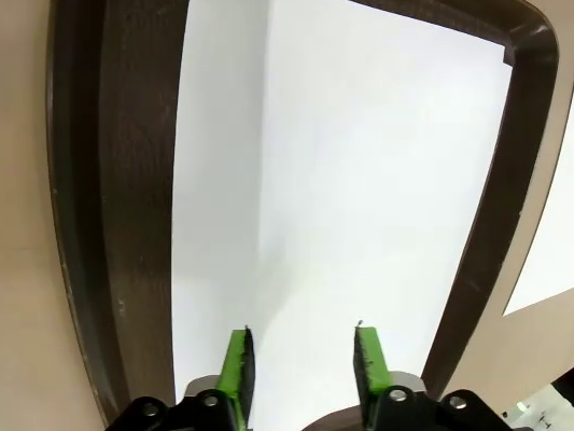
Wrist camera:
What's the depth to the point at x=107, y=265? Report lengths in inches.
About 7.2 inches from the camera.
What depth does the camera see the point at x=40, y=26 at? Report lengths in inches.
Its depth is about 5.1 inches.
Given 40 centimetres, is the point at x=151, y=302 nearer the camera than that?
yes
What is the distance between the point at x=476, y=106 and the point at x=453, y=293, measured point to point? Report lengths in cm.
That's roughly 15.2 centimetres.
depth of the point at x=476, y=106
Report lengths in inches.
About 8.9 inches.
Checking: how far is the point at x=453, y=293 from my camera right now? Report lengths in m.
The depth is 0.294 metres.
